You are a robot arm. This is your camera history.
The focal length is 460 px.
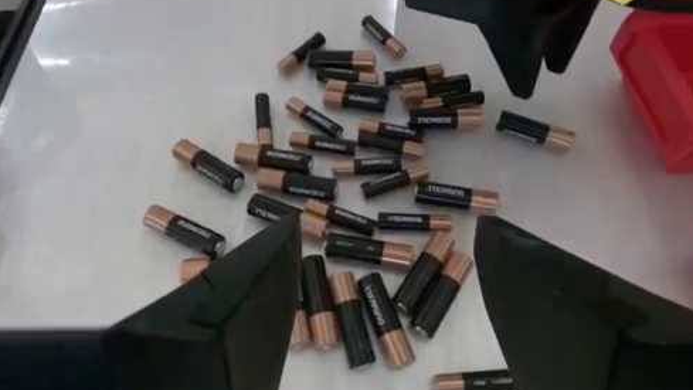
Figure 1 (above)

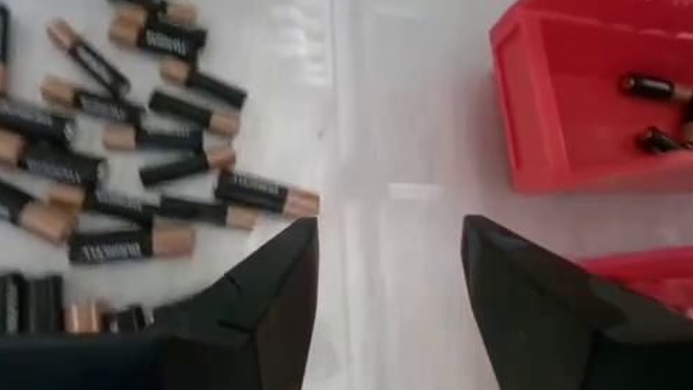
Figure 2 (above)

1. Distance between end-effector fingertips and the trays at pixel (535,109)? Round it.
The fingertips are 0.15m from the trays at pixel (535,109).
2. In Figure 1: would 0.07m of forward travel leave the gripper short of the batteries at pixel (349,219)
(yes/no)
Yes.
